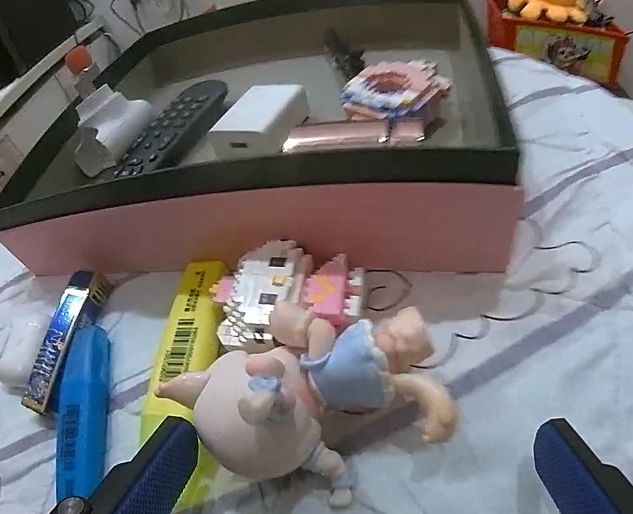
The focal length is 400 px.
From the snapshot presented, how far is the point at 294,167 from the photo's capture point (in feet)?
0.426

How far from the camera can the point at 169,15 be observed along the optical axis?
39.20 inches

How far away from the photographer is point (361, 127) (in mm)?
145

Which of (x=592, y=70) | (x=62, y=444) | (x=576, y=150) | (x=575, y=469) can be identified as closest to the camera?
(x=575, y=469)

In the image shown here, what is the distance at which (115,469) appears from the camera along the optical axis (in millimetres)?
77

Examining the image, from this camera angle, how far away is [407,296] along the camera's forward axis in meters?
0.150

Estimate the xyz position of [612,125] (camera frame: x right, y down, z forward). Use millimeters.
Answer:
(176, -88, 189)

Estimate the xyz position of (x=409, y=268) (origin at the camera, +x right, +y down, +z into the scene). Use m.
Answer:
(0.037, 0.004, 0.156)

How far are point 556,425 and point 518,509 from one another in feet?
0.106

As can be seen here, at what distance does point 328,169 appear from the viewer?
5.03 inches

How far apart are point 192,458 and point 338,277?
77mm

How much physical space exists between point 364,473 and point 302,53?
310mm

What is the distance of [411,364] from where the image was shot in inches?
4.33

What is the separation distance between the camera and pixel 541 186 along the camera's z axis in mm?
169

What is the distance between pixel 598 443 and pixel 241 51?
14.35 inches

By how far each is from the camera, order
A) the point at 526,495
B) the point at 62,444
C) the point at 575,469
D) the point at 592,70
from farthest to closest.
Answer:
the point at 592,70
the point at 62,444
the point at 526,495
the point at 575,469

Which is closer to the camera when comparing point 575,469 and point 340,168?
point 575,469

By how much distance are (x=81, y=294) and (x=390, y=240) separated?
153 millimetres

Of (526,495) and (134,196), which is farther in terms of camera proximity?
(134,196)

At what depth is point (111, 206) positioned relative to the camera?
0.158 meters

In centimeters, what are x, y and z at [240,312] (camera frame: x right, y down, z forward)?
(-2.7, 1.9, 13.7)

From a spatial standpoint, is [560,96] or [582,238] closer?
[582,238]

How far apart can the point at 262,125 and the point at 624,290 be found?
18.8cm
